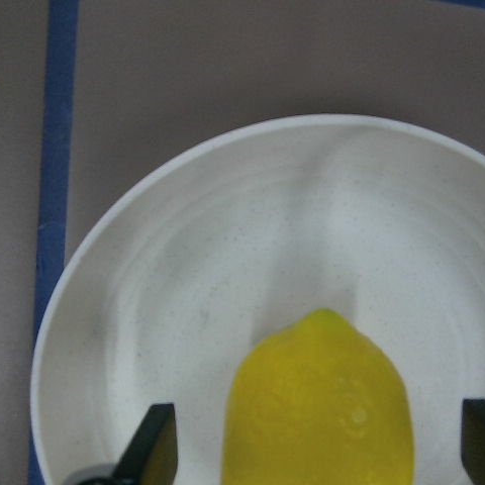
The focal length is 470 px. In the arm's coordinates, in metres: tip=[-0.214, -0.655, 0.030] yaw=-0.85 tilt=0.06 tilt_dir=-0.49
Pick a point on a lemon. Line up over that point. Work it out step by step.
Lemon: pixel (317, 416)
Spot straight below the gripper: (315, 411)
Offset right in the image ≈ -0.004 m
Offset up in the image ≈ 0.014 m
Image right, in the arm's axes = (cos(yaw), sin(yaw)) = (cos(-0.85), sin(-0.85)) = (0.660, -0.751)
Image up, in the arm's axes = (-sin(yaw), cos(yaw)) = (0.751, 0.660)
Move = offset right × image right + offset up × image up = -0.004 × (0.660, -0.751) + 0.014 × (0.751, 0.660) = (0.008, 0.012) m
Goal = tip + move = (-0.214, -0.655) + (0.008, 0.012) = (-0.206, -0.643) m
Length of the move = √(0.008² + 0.012²) = 0.014 m
Lined up already (within 0.02 m)? 0.014 < 0.02, so yes
